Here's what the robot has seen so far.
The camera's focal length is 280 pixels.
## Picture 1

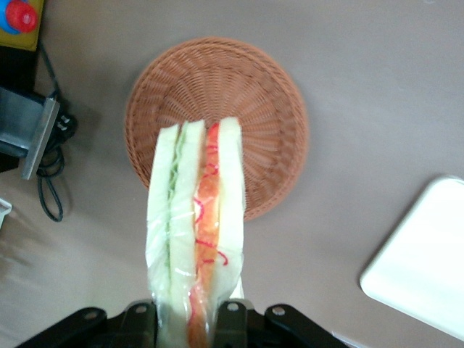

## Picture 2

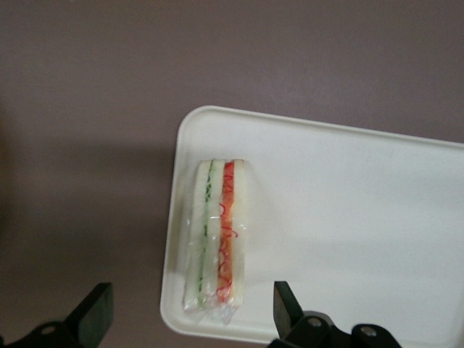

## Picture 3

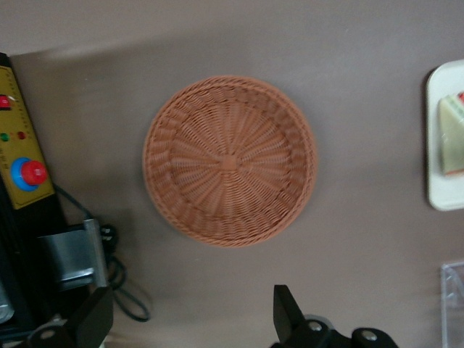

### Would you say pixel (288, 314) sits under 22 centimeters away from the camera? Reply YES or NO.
YES.

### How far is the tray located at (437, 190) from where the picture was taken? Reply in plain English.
I'd say 52.7 centimeters.

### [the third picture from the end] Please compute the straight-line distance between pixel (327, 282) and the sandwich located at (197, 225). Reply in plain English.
Around 50.1 centimeters.

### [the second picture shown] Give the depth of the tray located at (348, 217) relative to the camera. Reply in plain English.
Looks like 31.6 centimeters.

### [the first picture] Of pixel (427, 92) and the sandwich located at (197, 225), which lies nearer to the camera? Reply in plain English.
Pretty sure it's the sandwich located at (197, 225).

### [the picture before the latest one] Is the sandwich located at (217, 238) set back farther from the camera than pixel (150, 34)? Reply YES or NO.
NO.

